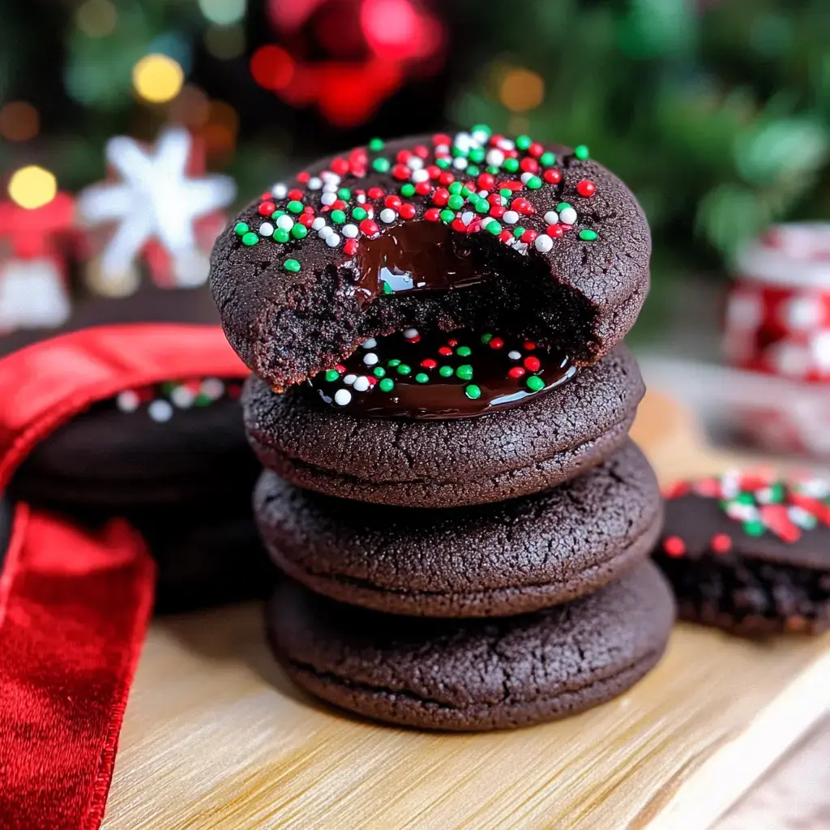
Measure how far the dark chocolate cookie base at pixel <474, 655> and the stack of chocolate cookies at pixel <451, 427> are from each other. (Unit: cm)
Close to 4 cm.

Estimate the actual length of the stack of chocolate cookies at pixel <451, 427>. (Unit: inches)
Roughly 4 in.

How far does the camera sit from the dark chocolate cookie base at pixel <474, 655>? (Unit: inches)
I'd estimate 10 in.

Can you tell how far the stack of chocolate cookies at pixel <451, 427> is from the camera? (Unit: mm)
The stack of chocolate cookies at pixel <451, 427> sits about 230 mm away.

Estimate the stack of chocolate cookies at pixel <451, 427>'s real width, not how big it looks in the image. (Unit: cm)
Roughly 6 cm.

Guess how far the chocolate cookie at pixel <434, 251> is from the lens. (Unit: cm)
Somewhere near 24 cm.

